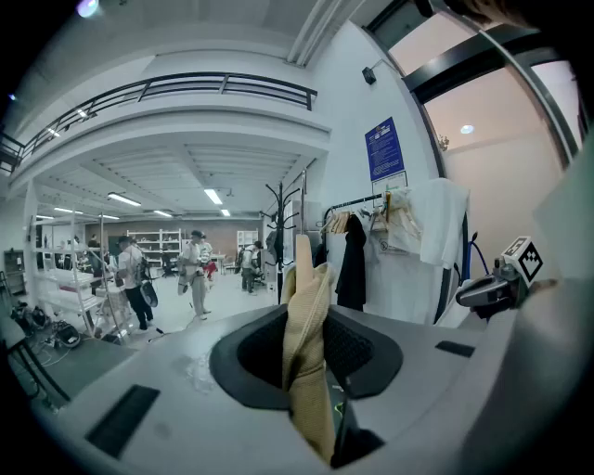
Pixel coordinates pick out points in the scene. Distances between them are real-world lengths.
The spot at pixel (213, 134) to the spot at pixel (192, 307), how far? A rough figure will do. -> About 128 inches.
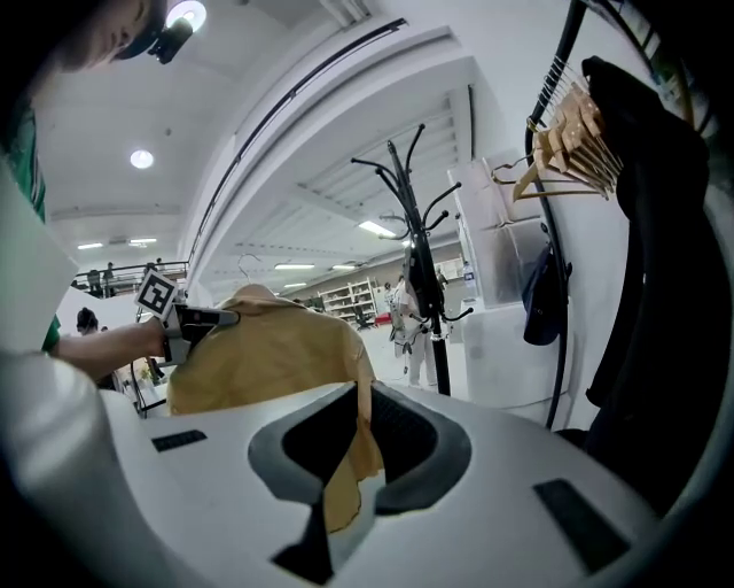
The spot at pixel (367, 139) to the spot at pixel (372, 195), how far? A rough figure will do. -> About 44 inches.
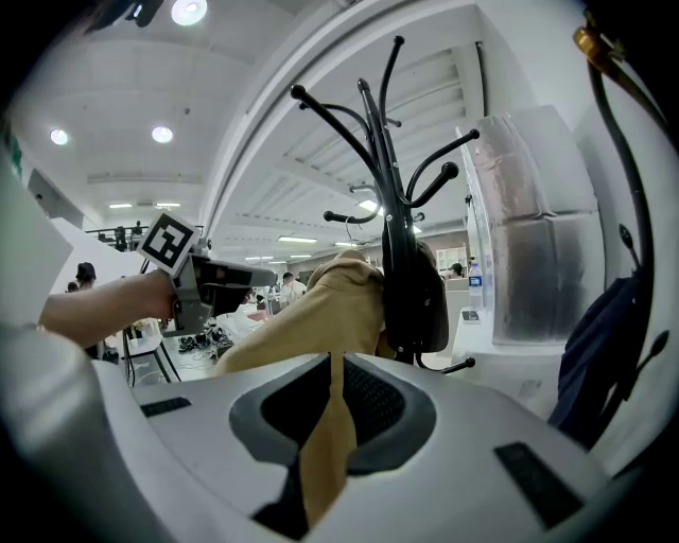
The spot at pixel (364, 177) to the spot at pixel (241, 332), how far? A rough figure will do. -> About 136 inches.
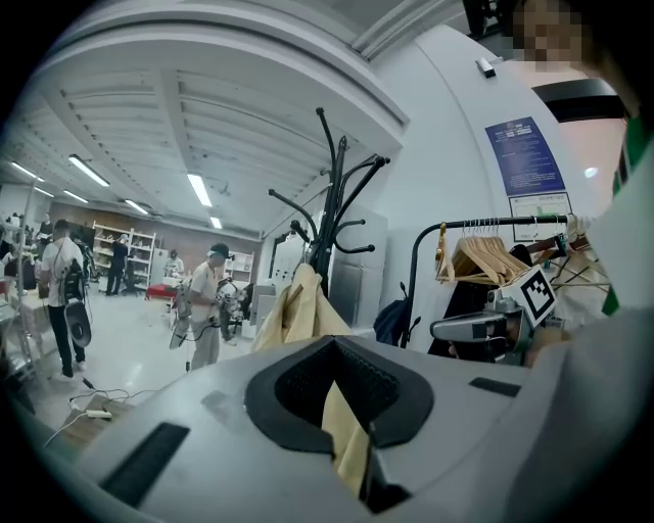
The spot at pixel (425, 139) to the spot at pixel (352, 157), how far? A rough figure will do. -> About 30 inches.
